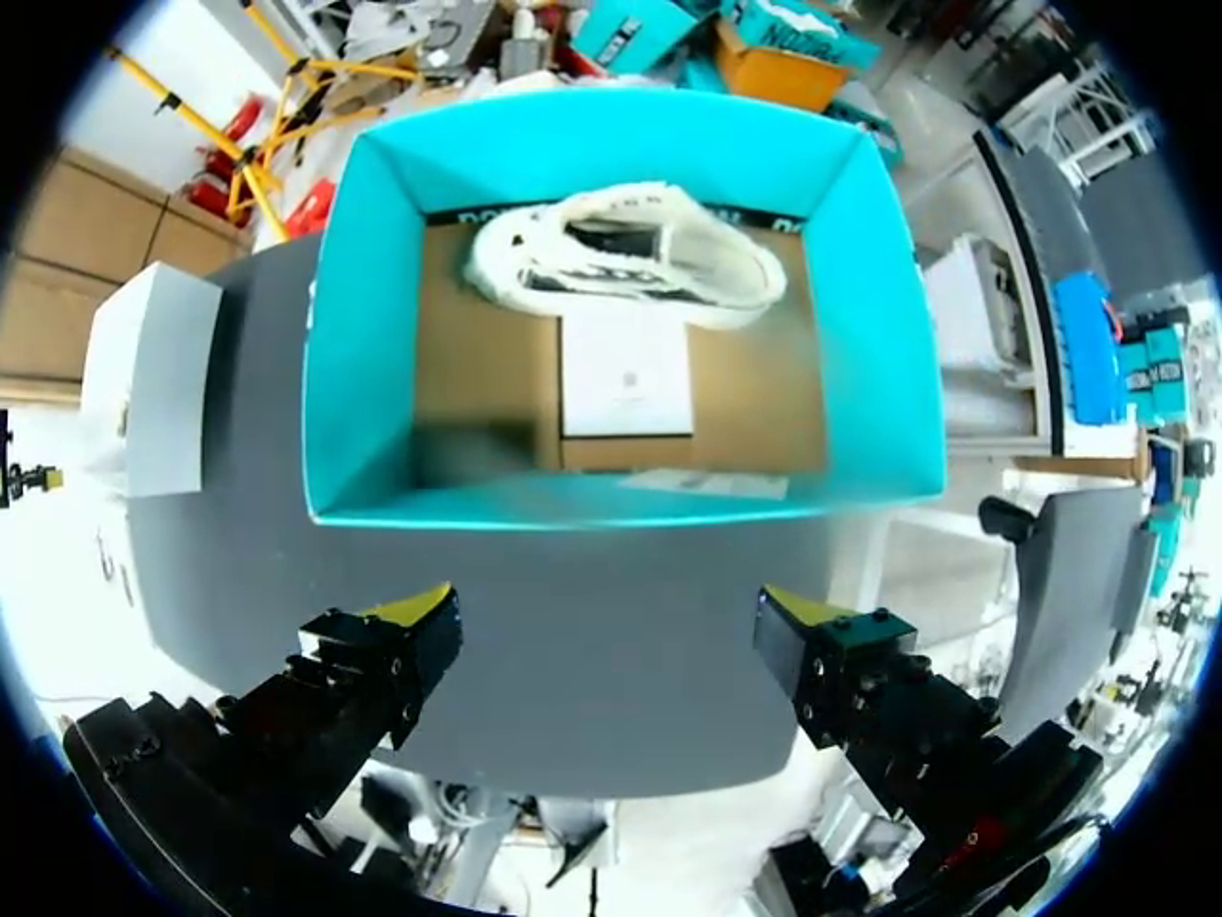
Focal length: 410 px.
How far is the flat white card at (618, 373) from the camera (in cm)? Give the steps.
True size: about 11.2 cm
Opposite edges: (562, 373), (690, 373)
Size in pixels = 690 - 562 = 128 px
Distance from the camera = focal length * true size / size in pixels = 410 * 11.2 / 128 = 35.9 cm
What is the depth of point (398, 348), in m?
0.301
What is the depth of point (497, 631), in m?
0.348
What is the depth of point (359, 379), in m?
0.244
